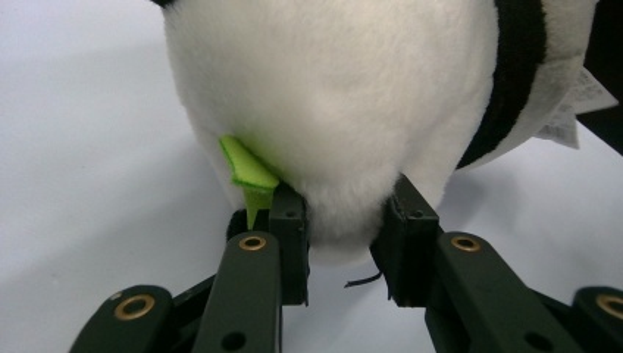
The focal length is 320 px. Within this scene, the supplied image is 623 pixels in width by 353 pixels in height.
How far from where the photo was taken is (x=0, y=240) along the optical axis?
0.380 feet

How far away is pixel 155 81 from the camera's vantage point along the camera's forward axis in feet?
0.603

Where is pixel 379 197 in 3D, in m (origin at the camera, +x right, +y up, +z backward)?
(0.019, -0.006, -0.088)

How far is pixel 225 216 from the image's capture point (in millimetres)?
156

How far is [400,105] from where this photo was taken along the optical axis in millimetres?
97

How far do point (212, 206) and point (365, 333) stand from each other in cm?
9.5

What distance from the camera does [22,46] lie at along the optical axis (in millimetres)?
162

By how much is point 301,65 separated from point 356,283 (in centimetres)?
11.5

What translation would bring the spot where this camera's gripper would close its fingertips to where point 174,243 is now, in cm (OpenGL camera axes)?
(-7.0, -2.2, -2.6)

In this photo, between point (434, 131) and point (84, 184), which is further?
point (84, 184)

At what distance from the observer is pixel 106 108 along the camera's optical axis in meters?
0.162

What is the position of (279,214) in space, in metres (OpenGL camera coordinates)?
(-0.008, -0.009, -0.078)

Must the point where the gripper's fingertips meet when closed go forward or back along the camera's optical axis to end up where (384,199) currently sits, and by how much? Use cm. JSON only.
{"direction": "back", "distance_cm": 2.5}

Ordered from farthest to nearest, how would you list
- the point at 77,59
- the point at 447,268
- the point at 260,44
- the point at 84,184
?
1. the point at 77,59
2. the point at 84,184
3. the point at 260,44
4. the point at 447,268

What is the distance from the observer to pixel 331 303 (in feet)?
0.498

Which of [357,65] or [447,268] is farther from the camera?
[357,65]

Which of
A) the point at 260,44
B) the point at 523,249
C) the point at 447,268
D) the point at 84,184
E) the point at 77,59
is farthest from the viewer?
the point at 523,249

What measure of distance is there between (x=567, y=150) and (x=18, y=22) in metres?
0.485

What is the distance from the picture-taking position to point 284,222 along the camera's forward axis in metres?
0.076

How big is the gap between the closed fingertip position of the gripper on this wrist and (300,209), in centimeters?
3.6

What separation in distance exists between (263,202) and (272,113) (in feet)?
0.093

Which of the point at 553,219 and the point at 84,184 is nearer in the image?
the point at 84,184

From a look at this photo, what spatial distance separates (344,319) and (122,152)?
0.133 metres

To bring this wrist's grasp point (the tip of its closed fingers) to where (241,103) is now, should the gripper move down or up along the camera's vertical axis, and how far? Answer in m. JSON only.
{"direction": "up", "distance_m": 0.026}

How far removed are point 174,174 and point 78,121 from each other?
5.1cm

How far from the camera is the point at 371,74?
93 mm

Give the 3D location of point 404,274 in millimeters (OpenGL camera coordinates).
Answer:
(23, -24, -79)
